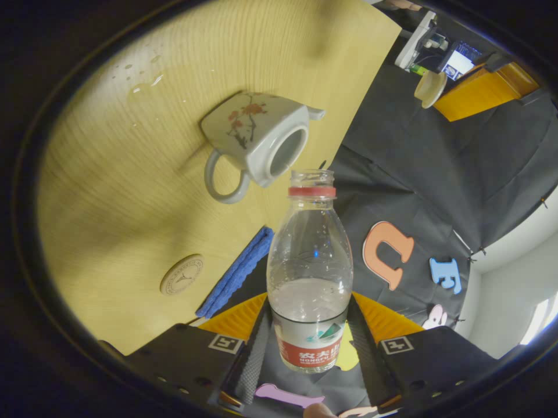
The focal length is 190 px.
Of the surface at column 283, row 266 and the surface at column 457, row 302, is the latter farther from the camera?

Yes.

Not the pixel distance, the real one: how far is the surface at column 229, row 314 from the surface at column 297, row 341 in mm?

50 millimetres.

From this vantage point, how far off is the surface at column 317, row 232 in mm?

105 millimetres.

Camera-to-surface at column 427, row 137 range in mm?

636 millimetres.

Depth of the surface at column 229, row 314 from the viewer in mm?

99 millimetres.

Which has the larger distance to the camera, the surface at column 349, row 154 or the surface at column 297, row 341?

The surface at column 349, row 154.

